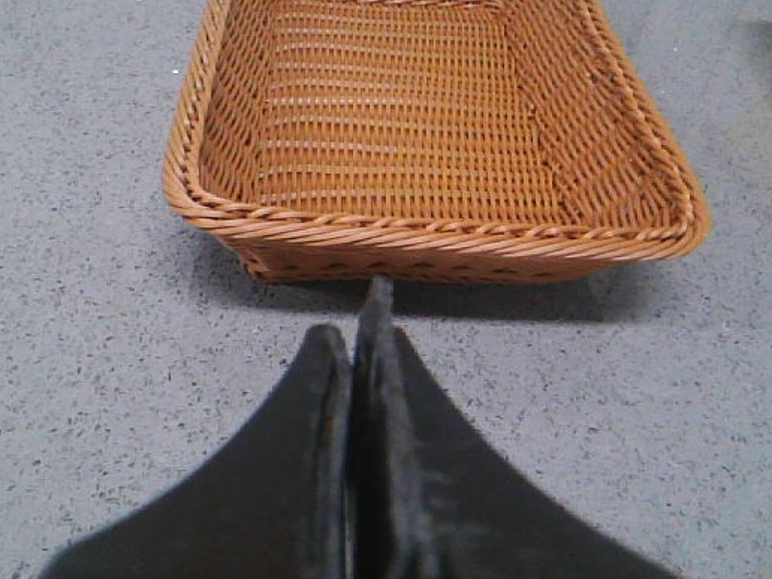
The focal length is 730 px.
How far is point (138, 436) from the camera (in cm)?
29.4
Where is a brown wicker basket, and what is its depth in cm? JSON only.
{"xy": [413, 102], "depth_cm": 46.1}
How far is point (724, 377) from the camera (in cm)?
34.4
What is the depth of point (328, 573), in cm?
5.8
